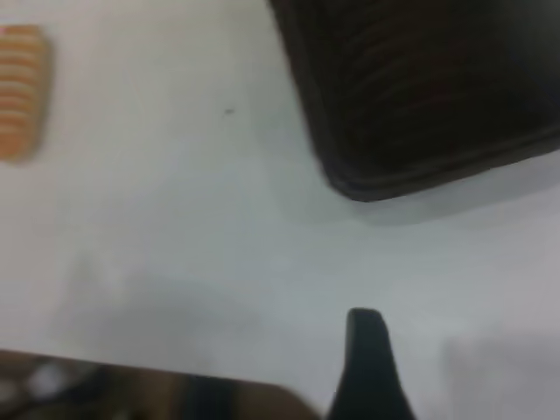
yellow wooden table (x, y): yellow wooden table not visible
basket pixel: (411, 105)
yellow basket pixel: no yellow basket visible
d(the point at (431, 389), the point at (296, 80)): 25 cm
